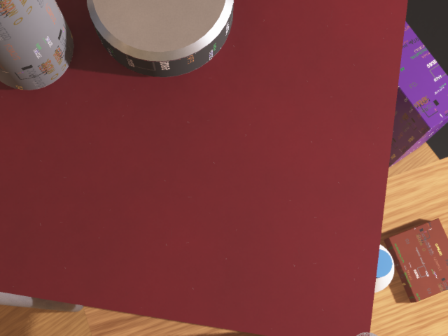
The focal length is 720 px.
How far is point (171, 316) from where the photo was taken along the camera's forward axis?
40.7cm

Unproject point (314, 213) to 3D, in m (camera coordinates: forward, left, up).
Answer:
(0.420, -0.053, -0.026)

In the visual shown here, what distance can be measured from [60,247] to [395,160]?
0.597m

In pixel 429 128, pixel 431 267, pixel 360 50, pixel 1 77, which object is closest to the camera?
pixel 1 77

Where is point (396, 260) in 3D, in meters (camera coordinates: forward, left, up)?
(0.916, -0.218, -0.117)

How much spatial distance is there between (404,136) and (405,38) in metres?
0.119

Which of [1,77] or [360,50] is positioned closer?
[1,77]

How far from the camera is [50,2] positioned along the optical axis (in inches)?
14.76

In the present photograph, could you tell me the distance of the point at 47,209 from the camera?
420mm

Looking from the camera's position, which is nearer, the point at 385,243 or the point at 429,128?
the point at 429,128

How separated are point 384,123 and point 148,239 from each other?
15.6 centimetres

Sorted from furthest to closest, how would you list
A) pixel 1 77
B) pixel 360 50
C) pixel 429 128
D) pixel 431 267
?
pixel 431 267 > pixel 429 128 > pixel 360 50 > pixel 1 77

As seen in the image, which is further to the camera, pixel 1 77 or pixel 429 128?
pixel 429 128

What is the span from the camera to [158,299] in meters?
0.409

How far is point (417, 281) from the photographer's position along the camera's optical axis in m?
0.902

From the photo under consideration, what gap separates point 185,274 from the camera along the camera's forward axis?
16.23 inches

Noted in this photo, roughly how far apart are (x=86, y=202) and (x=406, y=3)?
0.756 ft

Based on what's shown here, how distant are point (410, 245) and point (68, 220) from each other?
595 millimetres

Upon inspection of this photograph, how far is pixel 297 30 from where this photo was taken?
0.444 m

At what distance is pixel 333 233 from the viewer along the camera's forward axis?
0.418 meters

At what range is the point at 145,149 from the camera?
0.428m

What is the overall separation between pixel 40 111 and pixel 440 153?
1.461 m

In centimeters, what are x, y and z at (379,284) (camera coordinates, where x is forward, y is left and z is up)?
(79.5, -17.0, -12.8)
